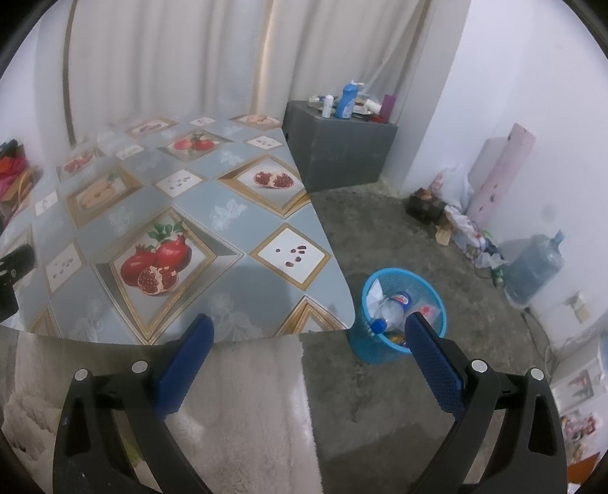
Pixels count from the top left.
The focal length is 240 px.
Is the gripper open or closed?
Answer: It is open.
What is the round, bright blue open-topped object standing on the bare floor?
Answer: It is a trash bin with some rubbish in it.
Quick one: depth of the spot at pixel (450, 276)? Measure in cm.
Answer: 93.3
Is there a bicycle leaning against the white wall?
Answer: No, there is no bicycle against the wall.
Camera distance of the spot at pixel (428, 164)? Measure in cm.
Answer: 120.7
